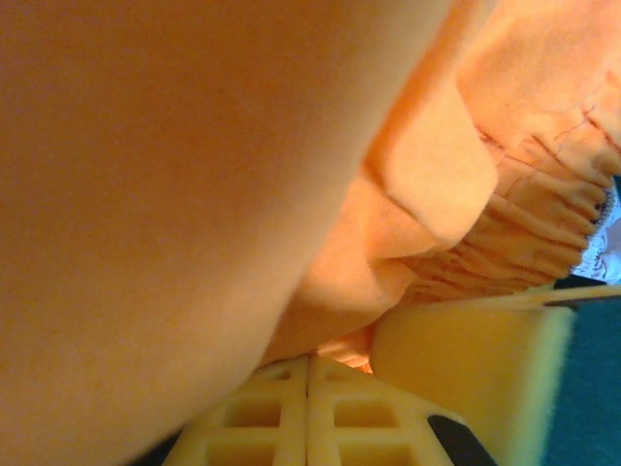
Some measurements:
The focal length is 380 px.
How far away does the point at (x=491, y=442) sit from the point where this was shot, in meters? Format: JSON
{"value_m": 0.065}

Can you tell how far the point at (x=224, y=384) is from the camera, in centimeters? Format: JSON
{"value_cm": 6.9}

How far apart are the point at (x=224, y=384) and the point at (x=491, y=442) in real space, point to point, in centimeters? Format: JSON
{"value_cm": 4.8}

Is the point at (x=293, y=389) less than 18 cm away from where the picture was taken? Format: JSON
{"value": true}

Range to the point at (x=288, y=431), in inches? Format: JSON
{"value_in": 2.3}

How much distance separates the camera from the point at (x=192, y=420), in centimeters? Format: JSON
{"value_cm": 6.2}

